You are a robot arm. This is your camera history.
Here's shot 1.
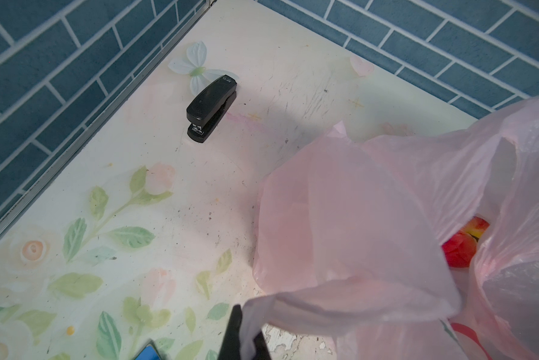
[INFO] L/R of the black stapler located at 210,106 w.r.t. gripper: left
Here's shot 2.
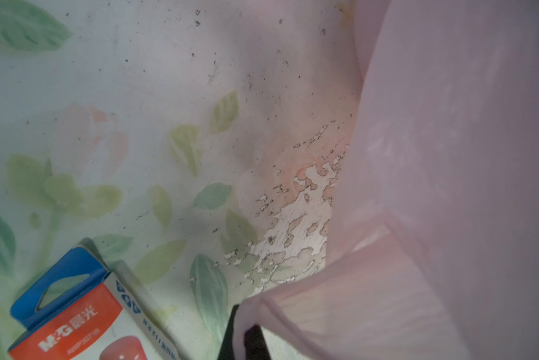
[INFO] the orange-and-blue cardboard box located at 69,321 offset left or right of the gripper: 9 cm left
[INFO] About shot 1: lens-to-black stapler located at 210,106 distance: 28 cm
